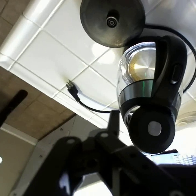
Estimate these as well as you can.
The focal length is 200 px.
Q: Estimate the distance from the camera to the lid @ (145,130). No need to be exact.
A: 0.35 m
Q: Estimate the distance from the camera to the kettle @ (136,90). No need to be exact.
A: 0.38 m
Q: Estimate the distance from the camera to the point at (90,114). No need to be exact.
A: 0.74 m
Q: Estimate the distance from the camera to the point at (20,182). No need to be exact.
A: 2.28 m
